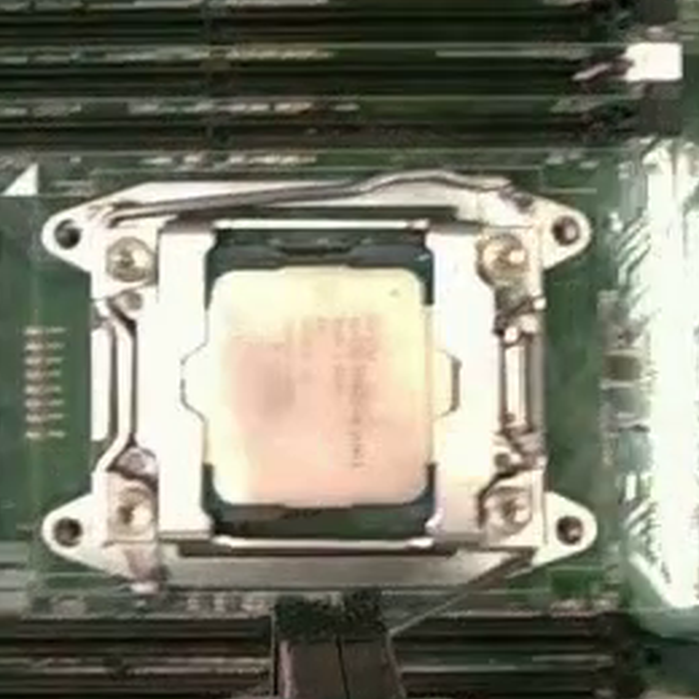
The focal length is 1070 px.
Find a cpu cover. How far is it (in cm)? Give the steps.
Pixel: (326, 211)
Edges: (91, 382), (542, 378)
Size in pixels = sqrt((542 - 91)**2 + (382 - 378)**2) = 451 px
Actual size ~ 8.3 cm
Depth = focal length * actual size / size in pixels = 1070 * 8.3 / 451 = 19.7 cm
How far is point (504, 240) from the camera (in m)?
0.20
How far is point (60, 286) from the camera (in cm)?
20.2
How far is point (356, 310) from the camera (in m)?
0.19
